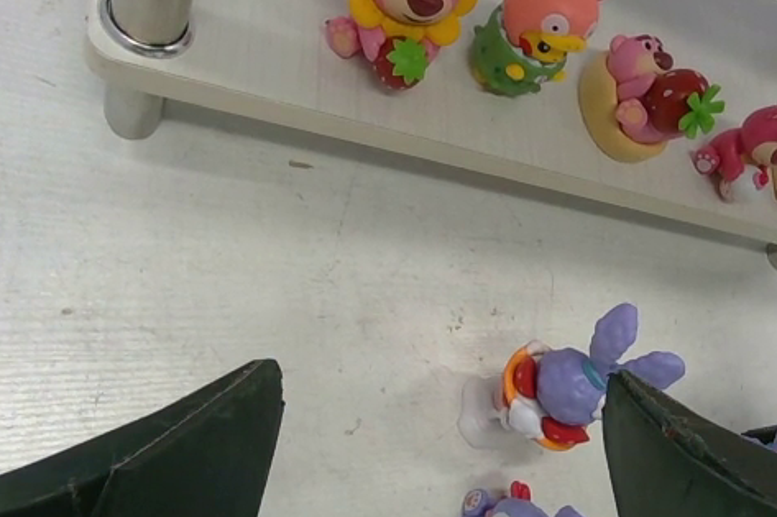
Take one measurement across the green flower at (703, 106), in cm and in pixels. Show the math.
Physical size ≈ 2.5 cm
Edges: (687, 134), (716, 85)
Size in pixels = √((716 - 687)² + (134 - 85)²) = 57 px
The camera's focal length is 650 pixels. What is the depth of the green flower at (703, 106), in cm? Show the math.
Distance = focal length · physical size / size in pixels = 650 · 2.5 / 57 = 28.5 cm
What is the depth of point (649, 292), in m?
0.421
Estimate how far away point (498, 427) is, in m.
0.329
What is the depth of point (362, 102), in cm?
26.5
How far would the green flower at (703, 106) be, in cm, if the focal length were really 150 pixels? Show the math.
Distance = focal length · physical size / size in pixels = 150 · 2.5 / 57 = 6.6 cm
